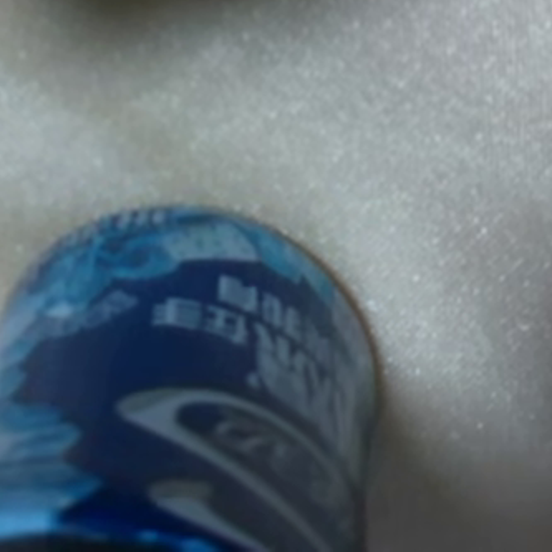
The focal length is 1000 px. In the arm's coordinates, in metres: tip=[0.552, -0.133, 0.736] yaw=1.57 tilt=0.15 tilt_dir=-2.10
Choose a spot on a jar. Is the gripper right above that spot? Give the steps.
Jar: pixel (189, 421)
Spot straight below the gripper: (198, 366)
Error right in the picture ≈ 0.002 m
Error up in the picture ≈ 0.018 m, ignoring height (the point only appears below the landing spot because of the viewpoint)
Picture right, in the arm's axes = (cos(yaw), sin(yaw)) = (cos(1.57), sin(1.57)) = (0.001, 1.000)
Picture up, in the arm's axes = (-sin(yaw), cos(yaw)) = (-1.000, 0.001)
Move = error right × picture right + error up × picture up = 0.002 × (0.001, 1.000) + 0.018 × (-1.000, 0.001) = (-0.018, 0.002) m
New position = tip + move = (0.552, -0.133) + (-0.018, 0.002) = (0.534, -0.131) m
Distance to move = √((-0.018)² + 0.002²) = 0.018 m
Lined up (within 0.02 m)? 0.018 < 0.02, so yes
